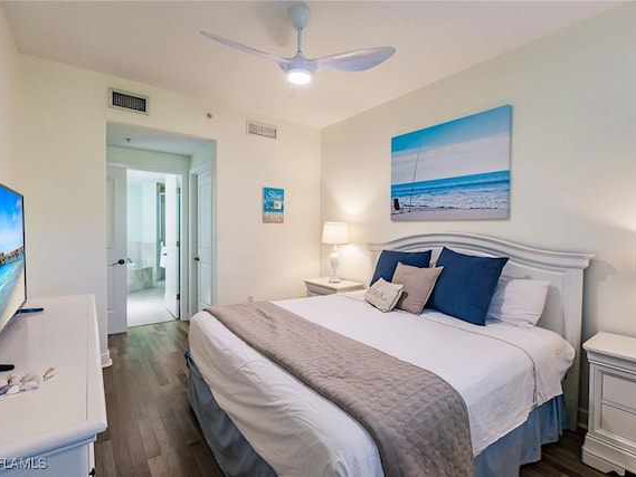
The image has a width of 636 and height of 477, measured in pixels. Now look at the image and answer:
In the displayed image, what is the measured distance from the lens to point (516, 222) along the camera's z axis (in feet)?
8.57

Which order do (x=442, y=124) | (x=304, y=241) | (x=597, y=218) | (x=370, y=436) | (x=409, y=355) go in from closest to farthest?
(x=370, y=436)
(x=409, y=355)
(x=597, y=218)
(x=442, y=124)
(x=304, y=241)

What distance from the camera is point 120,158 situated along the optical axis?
4.31 m

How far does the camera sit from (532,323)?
7.24 ft

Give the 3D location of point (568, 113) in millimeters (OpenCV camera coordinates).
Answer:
(1787, -892, 2315)

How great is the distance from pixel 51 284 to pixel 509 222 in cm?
401

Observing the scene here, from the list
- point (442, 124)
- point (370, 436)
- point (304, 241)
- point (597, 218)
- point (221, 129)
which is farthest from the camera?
point (304, 241)

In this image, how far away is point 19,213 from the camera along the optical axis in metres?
1.83

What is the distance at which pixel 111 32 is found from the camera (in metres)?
2.53

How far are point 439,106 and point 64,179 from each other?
354 cm

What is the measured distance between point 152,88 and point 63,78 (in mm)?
723

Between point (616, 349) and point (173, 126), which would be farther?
point (173, 126)

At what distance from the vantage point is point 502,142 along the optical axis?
267cm

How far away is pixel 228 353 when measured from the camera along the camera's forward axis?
1800mm

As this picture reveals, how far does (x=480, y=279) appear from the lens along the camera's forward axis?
92.3 inches

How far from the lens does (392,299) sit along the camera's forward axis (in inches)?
103

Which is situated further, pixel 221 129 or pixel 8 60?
pixel 221 129

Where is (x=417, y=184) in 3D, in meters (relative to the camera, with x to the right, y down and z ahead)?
(1.01, -0.54, 3.33)

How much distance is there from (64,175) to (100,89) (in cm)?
88

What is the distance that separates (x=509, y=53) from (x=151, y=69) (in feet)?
10.1

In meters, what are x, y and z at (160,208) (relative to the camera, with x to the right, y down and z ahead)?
(-3.22, -0.62, 6.91)

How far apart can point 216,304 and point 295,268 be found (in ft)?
3.70

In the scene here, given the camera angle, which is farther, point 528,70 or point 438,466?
point 528,70
